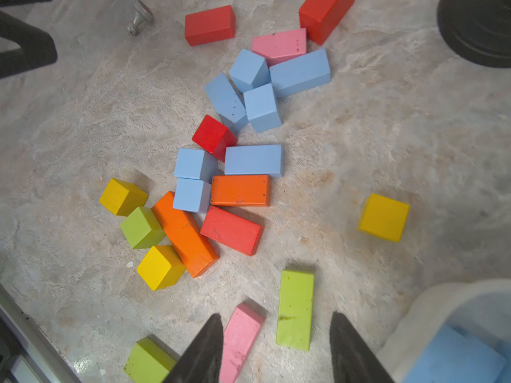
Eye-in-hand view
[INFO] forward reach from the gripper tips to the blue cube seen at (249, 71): 0.201 m
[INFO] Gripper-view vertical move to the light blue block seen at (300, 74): Up
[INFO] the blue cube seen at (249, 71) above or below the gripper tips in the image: Above
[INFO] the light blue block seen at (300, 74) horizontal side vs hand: Right
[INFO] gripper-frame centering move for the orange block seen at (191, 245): Left by 0.090 m, down by 0.060 m
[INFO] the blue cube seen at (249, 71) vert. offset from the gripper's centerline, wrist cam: Up by 0.092 m
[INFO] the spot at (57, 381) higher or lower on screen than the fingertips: Lower
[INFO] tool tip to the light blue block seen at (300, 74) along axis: 0.204 m
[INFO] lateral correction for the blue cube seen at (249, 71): Left
